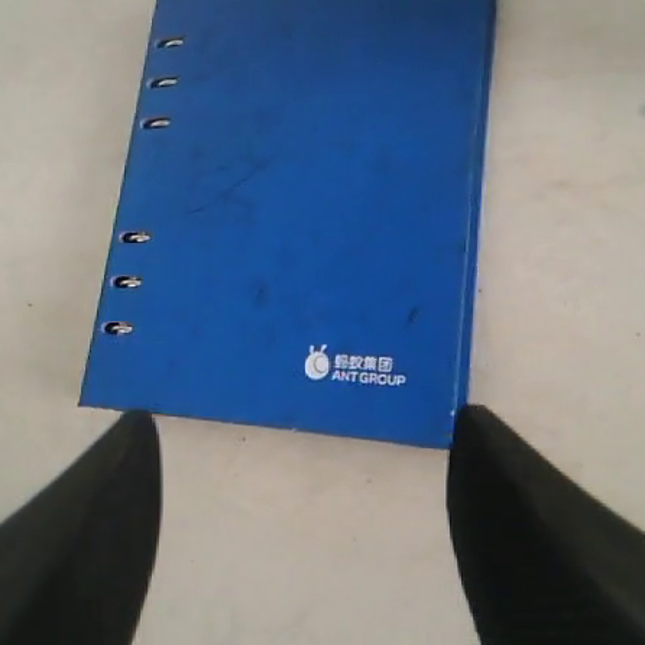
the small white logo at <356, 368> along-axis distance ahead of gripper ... 107 millimeters
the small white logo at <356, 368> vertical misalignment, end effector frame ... Down by 41 millimeters
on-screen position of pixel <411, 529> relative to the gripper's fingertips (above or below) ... Below
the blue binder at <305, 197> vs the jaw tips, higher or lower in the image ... Higher
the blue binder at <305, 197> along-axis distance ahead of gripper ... 154 millimeters
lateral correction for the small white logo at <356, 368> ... Right
